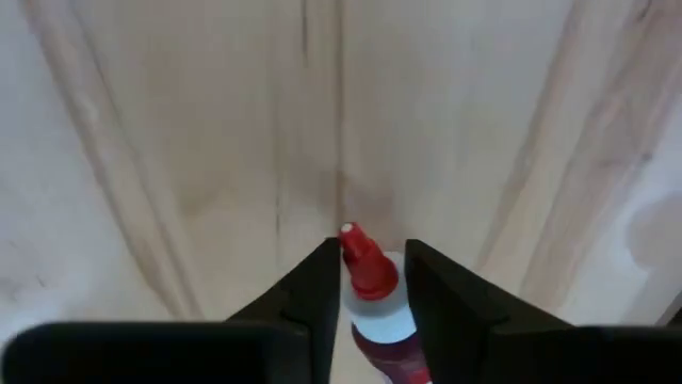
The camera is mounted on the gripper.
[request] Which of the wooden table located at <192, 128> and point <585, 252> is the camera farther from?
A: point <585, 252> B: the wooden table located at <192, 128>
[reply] A
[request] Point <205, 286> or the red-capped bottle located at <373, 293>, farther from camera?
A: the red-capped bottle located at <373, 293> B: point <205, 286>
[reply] B
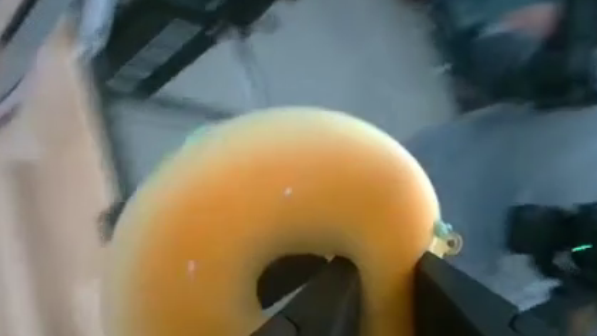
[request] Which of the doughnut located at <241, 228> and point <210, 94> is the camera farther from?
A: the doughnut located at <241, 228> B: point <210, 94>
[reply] B
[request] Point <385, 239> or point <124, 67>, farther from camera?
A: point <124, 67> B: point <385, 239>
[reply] A
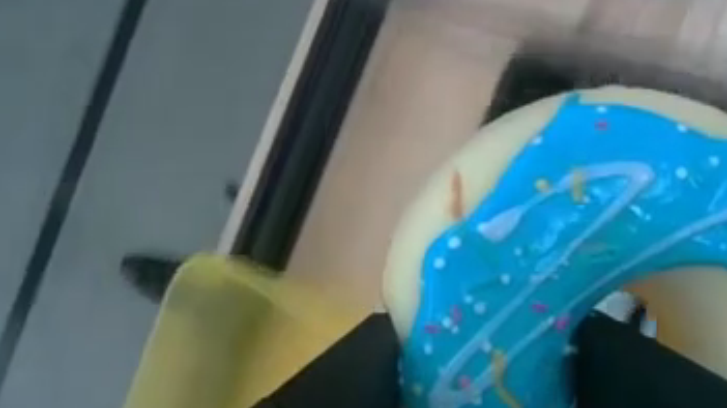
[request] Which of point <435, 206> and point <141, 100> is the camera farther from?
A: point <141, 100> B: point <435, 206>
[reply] A
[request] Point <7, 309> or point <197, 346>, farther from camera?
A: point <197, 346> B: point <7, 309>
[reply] B
